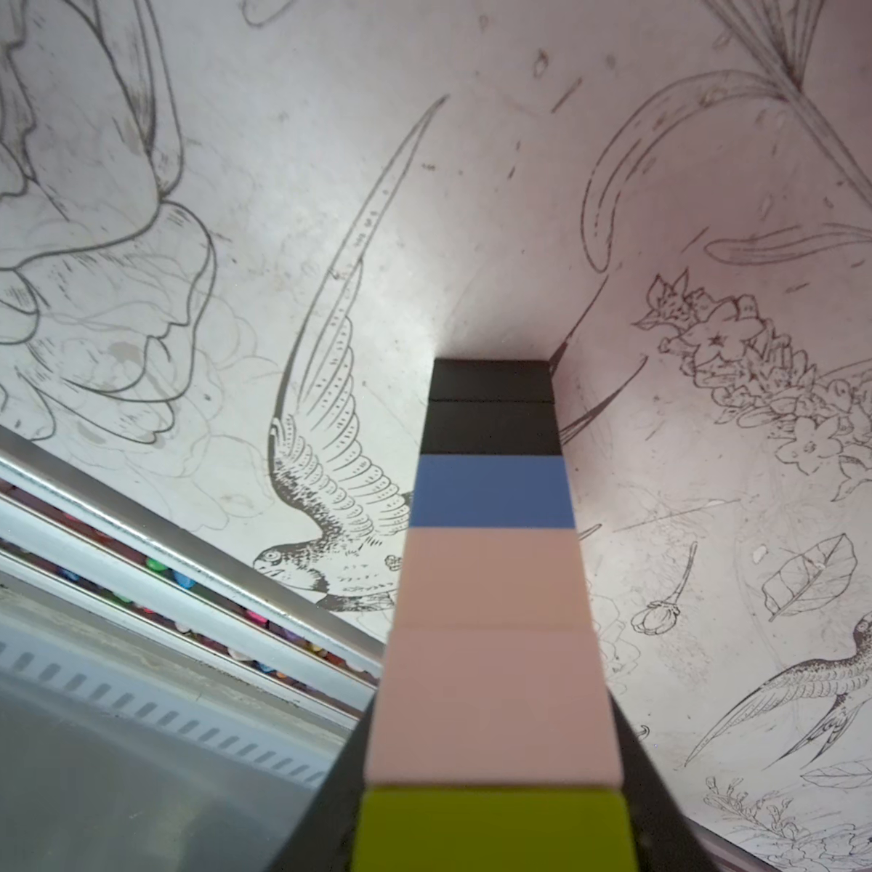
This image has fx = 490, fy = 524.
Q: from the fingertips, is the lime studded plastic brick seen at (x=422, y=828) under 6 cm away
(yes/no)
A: Yes.
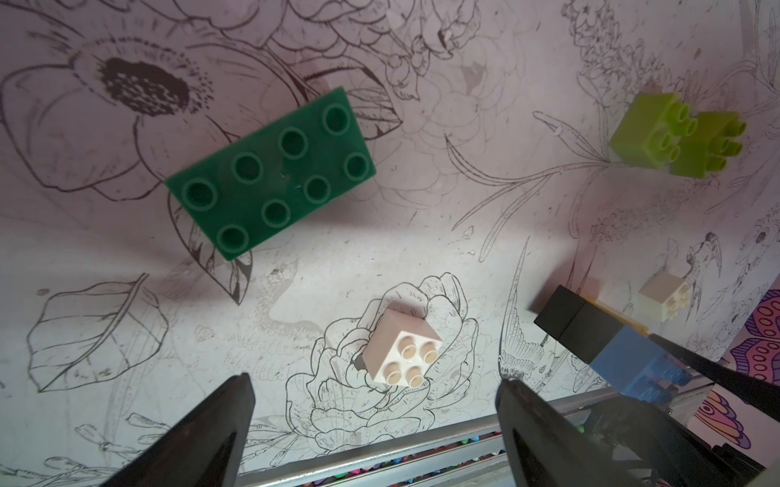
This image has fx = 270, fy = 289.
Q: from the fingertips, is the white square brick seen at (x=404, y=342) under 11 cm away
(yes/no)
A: Yes.
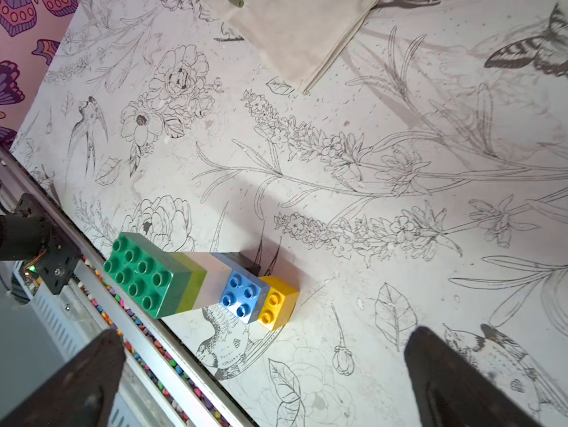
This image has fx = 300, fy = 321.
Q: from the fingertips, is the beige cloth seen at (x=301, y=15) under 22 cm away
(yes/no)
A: No.
